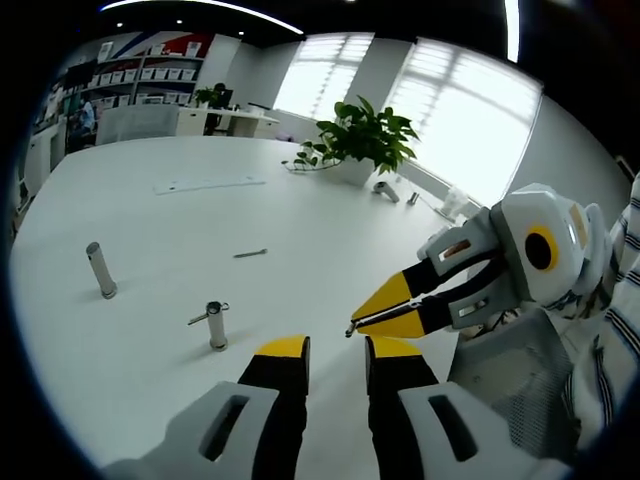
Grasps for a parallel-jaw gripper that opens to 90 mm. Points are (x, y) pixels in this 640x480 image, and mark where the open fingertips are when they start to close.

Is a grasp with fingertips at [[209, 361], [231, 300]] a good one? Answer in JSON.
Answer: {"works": true}

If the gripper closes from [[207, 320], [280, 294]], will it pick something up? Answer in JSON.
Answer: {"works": false, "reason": "finger_hits_object"}

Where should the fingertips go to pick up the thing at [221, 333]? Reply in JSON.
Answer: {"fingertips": [[202, 306], [222, 352]]}

